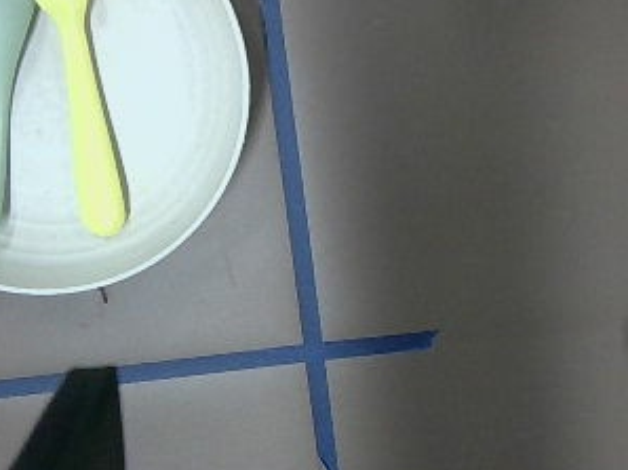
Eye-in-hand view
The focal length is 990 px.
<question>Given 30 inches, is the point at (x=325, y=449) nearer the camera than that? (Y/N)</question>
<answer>Y.</answer>
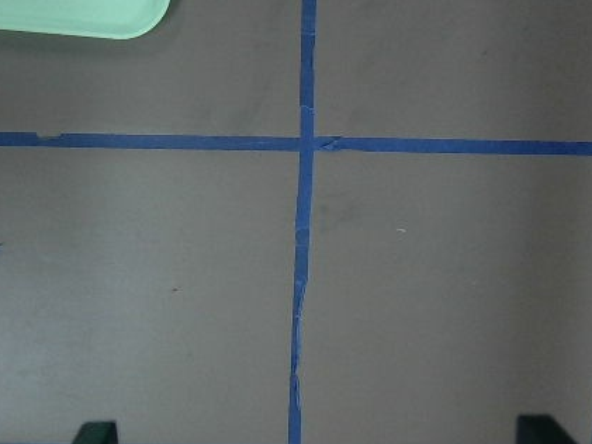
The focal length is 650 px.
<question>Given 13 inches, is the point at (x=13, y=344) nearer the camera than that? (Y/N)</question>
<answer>N.</answer>
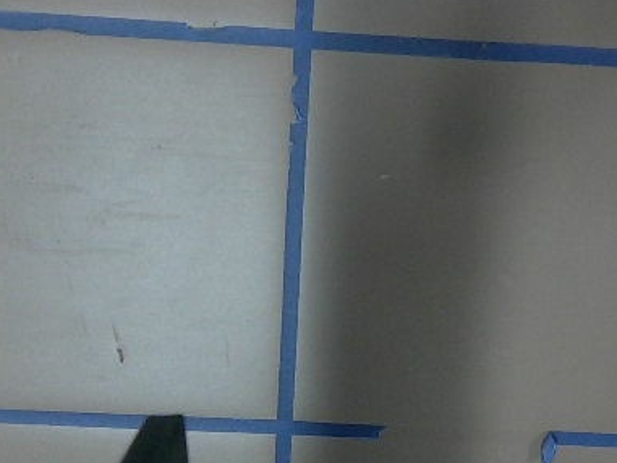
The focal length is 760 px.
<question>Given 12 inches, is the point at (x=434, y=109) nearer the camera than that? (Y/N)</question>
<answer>N.</answer>
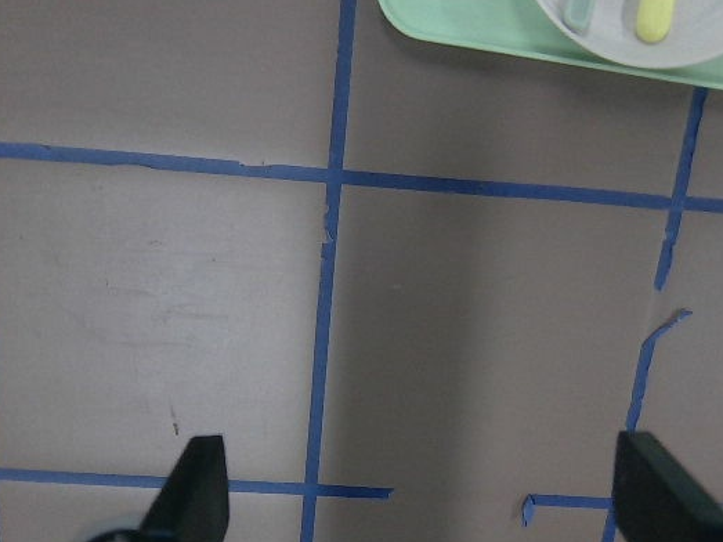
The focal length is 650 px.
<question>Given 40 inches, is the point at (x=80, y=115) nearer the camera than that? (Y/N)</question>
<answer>Y.</answer>
